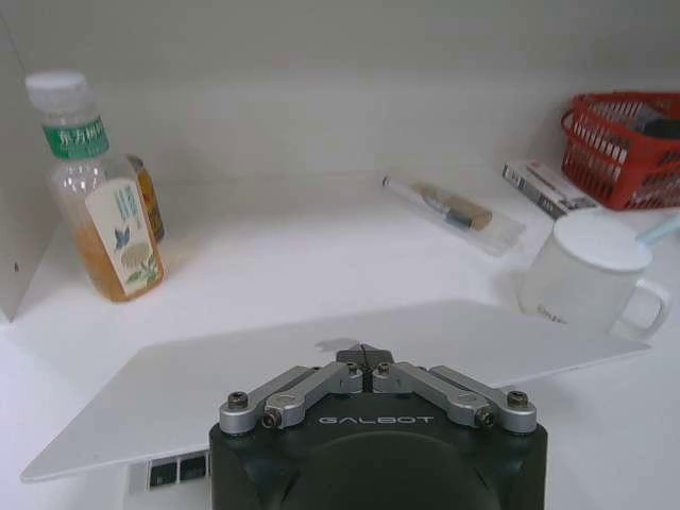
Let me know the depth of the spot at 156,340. That's 363mm.
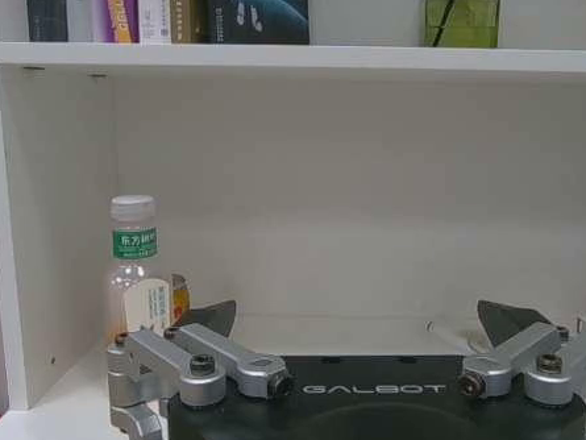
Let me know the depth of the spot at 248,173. That's 677mm.
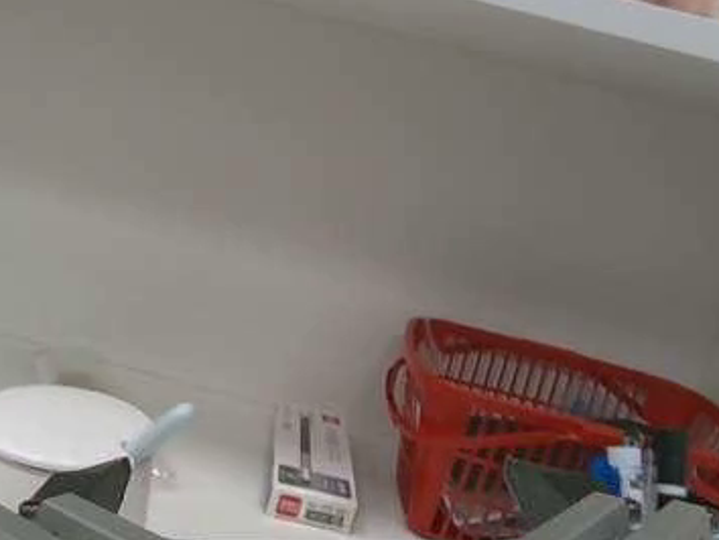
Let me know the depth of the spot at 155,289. That's 645mm.
